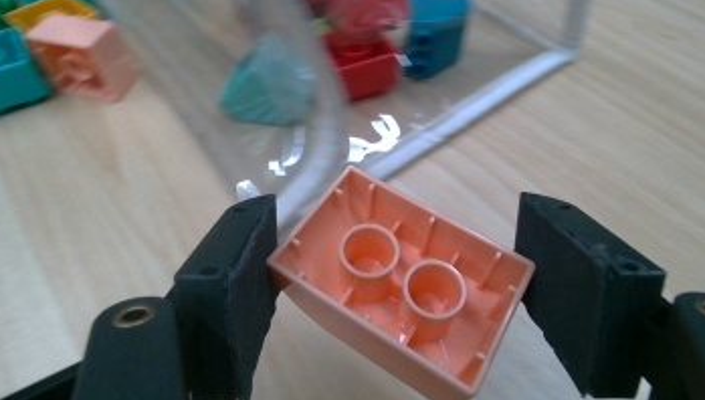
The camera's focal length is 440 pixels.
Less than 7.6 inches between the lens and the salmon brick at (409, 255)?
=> Yes.
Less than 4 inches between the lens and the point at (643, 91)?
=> No.
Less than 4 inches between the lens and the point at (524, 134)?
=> No.
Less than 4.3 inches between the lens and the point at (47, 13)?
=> No.
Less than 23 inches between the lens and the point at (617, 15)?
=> Yes.
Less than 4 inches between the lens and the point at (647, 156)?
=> No.
